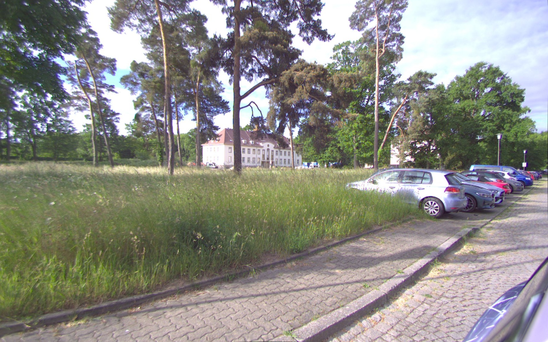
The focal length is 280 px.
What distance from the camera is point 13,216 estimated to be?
3.43m

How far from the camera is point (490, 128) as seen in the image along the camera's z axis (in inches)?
2466

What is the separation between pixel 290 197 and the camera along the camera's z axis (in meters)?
6.08

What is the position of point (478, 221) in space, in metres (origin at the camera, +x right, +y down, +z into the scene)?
(5.96, 1.49, 8.10)

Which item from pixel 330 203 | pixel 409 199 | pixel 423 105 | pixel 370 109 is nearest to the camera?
pixel 330 203

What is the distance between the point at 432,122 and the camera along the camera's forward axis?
207ft

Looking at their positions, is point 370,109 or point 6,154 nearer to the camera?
point 370,109

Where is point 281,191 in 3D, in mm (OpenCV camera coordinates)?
(244, 503, 6334)

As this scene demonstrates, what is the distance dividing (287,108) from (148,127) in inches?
1849

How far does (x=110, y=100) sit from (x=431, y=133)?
62.9m

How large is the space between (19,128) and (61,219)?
9678cm

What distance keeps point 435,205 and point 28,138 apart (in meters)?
102

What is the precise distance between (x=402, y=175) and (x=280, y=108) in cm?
844

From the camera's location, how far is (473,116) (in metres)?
70.1

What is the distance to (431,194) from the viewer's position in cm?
868

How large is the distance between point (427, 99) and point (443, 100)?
5.29 metres

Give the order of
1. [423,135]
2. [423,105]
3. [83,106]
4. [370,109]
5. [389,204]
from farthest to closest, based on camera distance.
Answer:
[423,135], [370,109], [423,105], [83,106], [389,204]

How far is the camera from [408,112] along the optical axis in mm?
55483

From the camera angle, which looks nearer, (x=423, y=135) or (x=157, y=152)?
(x=157, y=152)

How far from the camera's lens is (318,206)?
5.73 meters

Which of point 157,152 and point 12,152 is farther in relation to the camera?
point 12,152

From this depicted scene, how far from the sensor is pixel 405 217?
7.29m

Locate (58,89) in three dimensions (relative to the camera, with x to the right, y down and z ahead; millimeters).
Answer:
(-11269, -3994, 15066)
